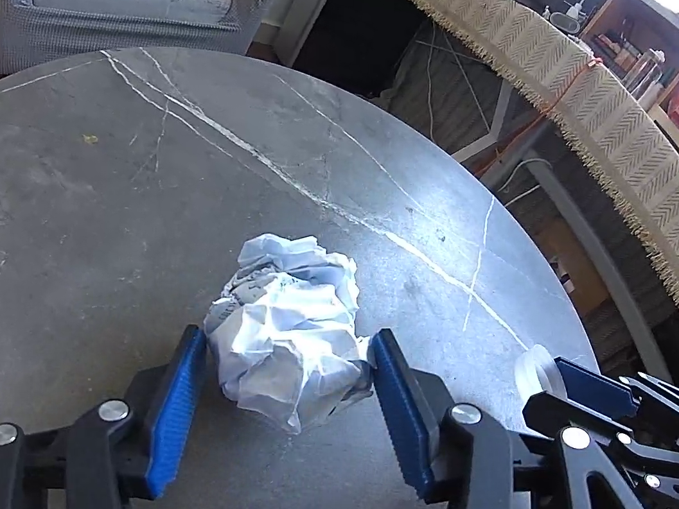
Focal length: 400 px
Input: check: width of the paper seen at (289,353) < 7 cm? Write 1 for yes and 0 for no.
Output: 1
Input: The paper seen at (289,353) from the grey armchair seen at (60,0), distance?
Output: ~90.5 cm
